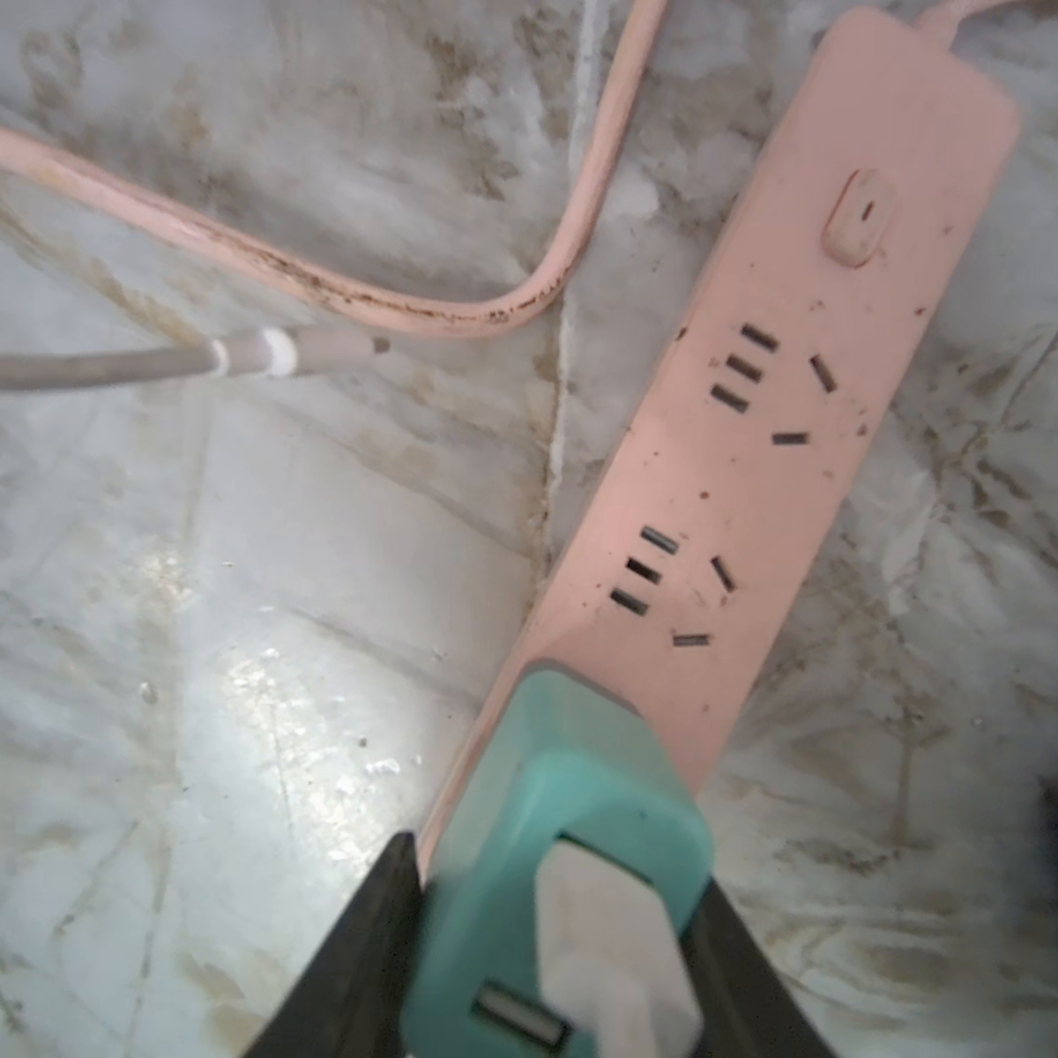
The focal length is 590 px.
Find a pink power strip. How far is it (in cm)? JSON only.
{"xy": [724, 487], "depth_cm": 11.6}
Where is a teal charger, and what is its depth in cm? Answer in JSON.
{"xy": [571, 777], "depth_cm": 7.3}
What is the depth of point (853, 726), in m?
0.149
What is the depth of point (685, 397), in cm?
11.5
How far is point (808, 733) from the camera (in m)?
0.148
